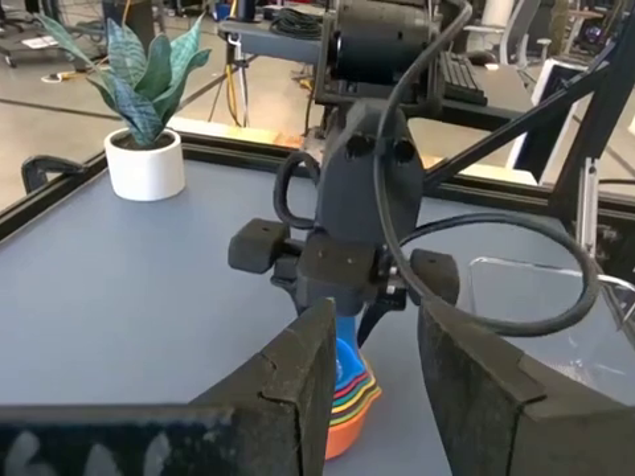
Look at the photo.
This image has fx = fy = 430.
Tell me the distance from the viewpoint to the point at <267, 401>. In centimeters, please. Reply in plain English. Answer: Measured from the camera, the point at <267, 401> is 5.8 cm away.
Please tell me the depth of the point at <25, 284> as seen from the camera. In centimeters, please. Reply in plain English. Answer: The camera sees the point at <25, 284> at a depth of 44.6 cm.
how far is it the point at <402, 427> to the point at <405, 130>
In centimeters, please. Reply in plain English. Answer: Going straight from the point at <402, 427> to the point at <405, 130> covers 23.9 cm.
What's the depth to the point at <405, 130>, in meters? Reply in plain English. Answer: The z-distance from the camera to the point at <405, 130> is 0.222 m.
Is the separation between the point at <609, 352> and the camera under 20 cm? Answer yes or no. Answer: No.
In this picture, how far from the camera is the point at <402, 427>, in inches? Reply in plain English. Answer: Relative to the camera, the point at <402, 427> sits at a depth of 13.3 in.
